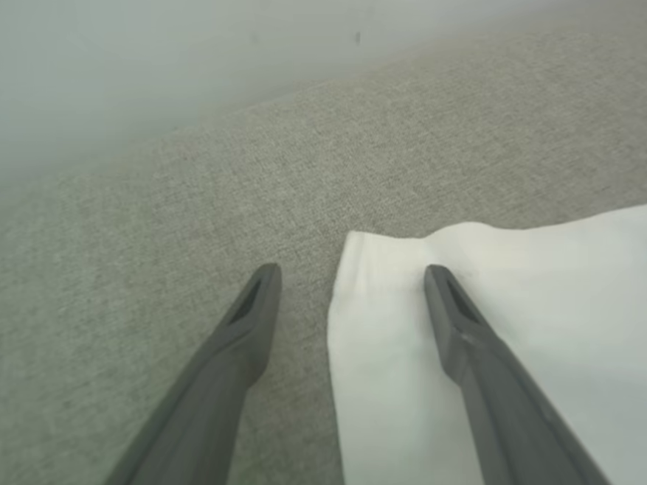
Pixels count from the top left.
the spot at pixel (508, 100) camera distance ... 6 in.
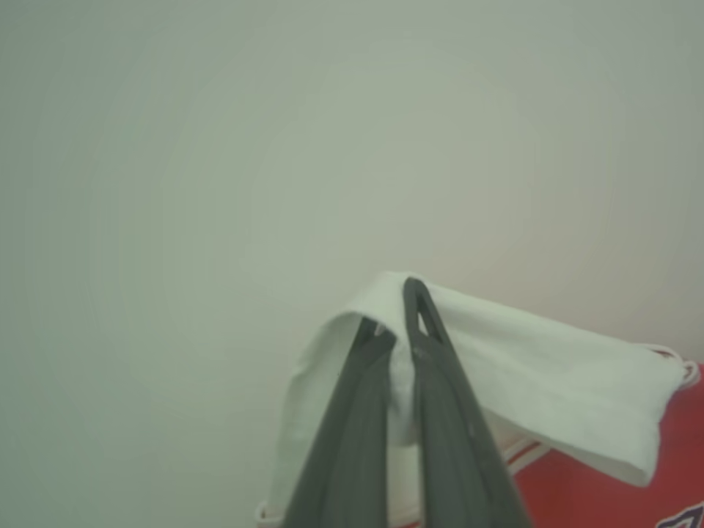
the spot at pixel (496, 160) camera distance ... 10 in.
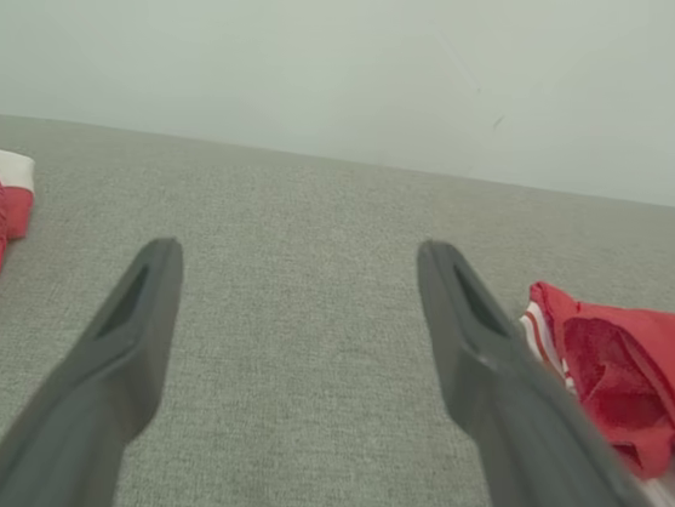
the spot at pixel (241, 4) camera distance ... 23 in.
